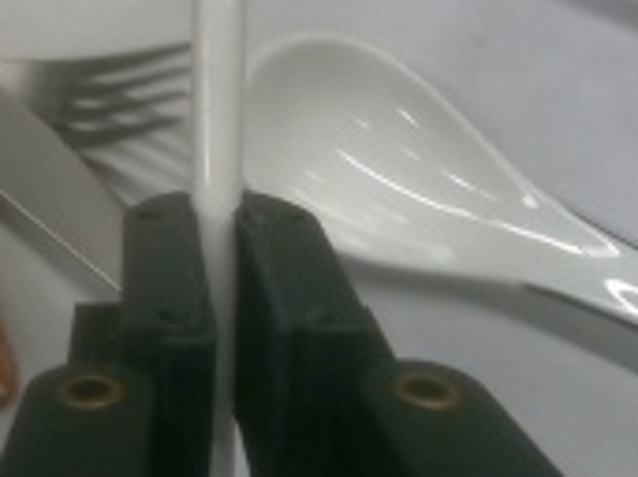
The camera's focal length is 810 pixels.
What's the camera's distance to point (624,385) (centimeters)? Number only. 17.6
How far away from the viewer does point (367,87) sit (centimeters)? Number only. 17.1
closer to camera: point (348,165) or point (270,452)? point (270,452)
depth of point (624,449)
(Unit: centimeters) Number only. 17.3
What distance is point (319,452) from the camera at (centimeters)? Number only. 7.8
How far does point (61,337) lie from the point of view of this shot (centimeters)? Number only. 16.8
